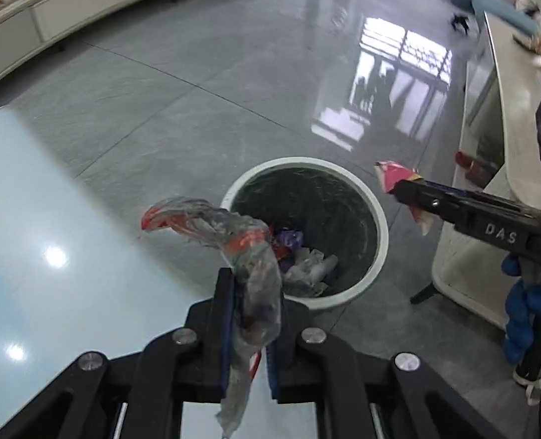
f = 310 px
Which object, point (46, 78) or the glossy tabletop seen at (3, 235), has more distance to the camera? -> point (46, 78)
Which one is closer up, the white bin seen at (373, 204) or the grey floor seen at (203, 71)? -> the white bin
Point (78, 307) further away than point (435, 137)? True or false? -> false
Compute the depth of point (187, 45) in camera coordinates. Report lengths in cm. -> 118.7 cm
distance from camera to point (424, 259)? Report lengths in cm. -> 70.3 cm
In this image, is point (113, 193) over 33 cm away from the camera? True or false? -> true
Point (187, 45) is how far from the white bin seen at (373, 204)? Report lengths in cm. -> 118.3 cm
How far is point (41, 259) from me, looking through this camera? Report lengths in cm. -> 17.0 cm
